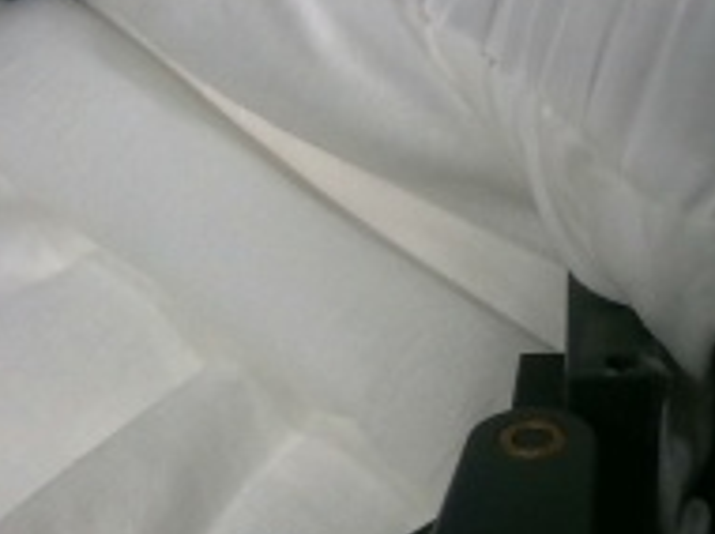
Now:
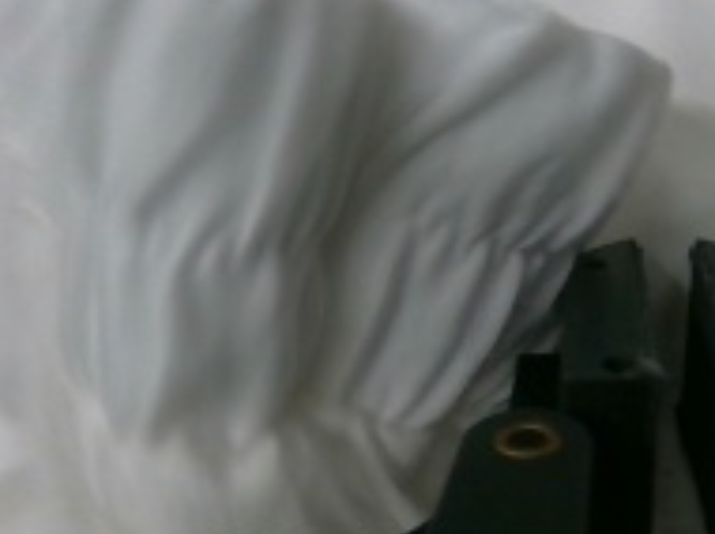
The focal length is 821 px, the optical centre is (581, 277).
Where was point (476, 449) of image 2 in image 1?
on the gripper
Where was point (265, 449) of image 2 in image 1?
out of view
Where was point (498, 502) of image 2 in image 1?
on the gripper
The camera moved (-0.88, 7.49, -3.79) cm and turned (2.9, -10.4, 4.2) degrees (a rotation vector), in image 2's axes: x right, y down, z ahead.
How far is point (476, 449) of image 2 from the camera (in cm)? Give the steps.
In image 1: it moves with the camera, so can't triangulate
Estimated depth ≈ 7.2 cm
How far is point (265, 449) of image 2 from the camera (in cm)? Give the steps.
In image 1: out of view, so can't triangulate
Estimated depth ≈ 12.0 cm
